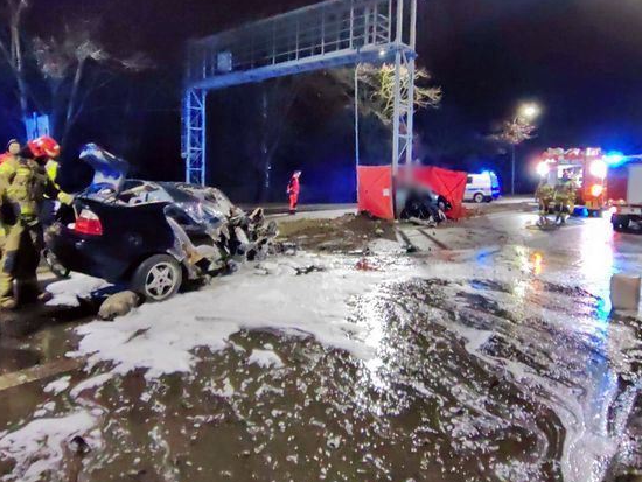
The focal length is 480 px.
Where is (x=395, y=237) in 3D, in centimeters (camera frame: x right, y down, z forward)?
(192, -11, 1252)

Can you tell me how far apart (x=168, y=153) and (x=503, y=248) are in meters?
22.8

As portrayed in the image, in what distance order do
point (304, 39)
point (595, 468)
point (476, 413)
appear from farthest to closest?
point (304, 39) > point (476, 413) > point (595, 468)

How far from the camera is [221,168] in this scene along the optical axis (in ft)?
102

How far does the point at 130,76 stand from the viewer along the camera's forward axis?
77.7 ft

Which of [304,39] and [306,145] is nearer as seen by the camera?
[304,39]

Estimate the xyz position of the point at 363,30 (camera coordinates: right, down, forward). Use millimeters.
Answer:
(1545, -7635, 17121)

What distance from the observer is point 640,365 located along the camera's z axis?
4.32 meters

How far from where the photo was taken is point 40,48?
18942mm

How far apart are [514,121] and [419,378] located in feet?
150

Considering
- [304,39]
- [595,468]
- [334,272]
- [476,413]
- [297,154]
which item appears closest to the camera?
[595,468]

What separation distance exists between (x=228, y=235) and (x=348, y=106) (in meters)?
26.7

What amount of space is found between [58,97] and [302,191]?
17.2 m

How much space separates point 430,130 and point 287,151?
14378 millimetres

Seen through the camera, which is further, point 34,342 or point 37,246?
point 37,246

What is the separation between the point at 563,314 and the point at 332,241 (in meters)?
6.44

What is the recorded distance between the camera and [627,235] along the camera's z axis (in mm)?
14002

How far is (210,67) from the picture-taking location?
73.8ft

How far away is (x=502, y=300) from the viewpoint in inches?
249

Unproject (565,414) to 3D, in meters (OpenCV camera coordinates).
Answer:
(1.70, 1.20, 3.45)

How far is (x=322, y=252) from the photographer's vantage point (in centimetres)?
973

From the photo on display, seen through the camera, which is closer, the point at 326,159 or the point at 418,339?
the point at 418,339

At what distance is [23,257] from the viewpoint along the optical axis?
212 inches
